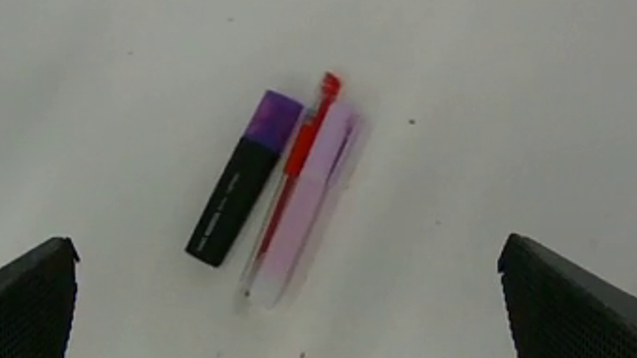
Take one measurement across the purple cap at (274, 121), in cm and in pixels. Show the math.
Real size ~ 3.2 cm
Endpoints: (262, 146), (286, 97)
Apparent size = sqrt((286 - 262)**2 + (146 - 97)**2) = 55 px
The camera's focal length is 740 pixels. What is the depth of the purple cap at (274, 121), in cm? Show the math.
Distance = focal length * real size / apparent size = 740 * 3.2 / 55 = 43.1 cm
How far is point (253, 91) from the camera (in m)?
0.453
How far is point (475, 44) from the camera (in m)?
0.407
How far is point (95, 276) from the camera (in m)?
0.446
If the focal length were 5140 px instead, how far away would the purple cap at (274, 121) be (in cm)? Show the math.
Distance = focal length * real size / apparent size = 5140 * 3.2 / 55 = 299.1 cm
